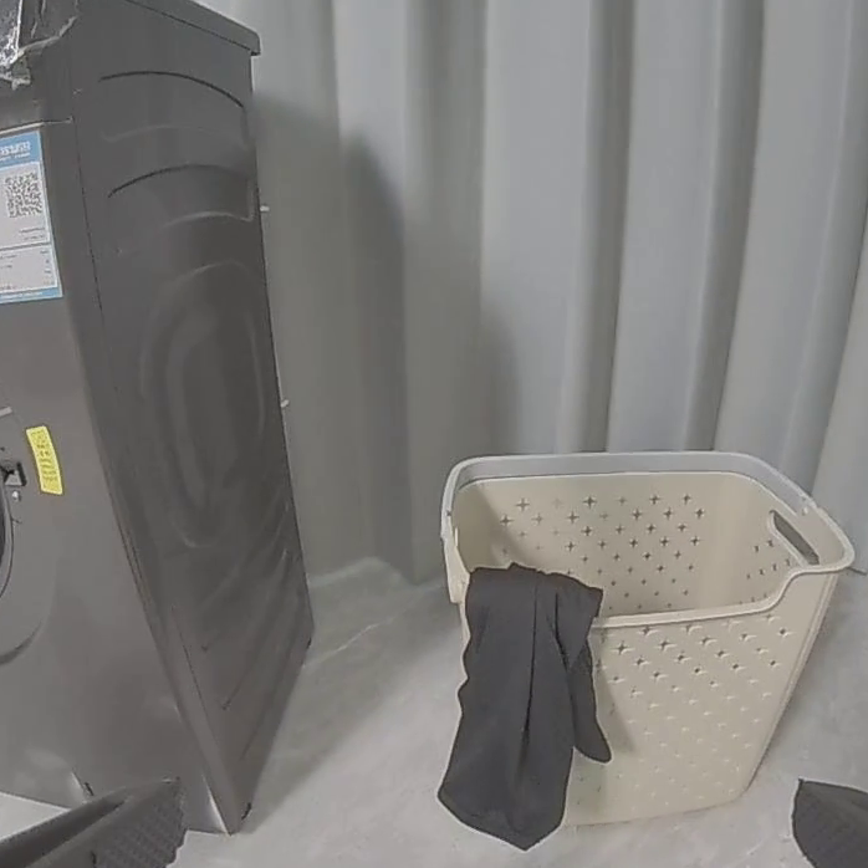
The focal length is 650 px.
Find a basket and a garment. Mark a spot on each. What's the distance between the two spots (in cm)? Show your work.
Basket: pixel (714, 562), depth ≈ 78.5 cm
Garment: pixel (524, 668), depth ≈ 48.2 cm
Offset across the image ≈ 26.8 cm
Depth offset = 78.5 - 48.2 = 30.3 cm
Distance = sqrt(offset across the image^2 + depth offset^2) = sqrt(26.8^2 + 30.3^2) = 40.5 cm
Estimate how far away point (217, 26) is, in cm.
53.8
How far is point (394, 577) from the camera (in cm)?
112.9
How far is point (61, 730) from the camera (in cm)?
56.7
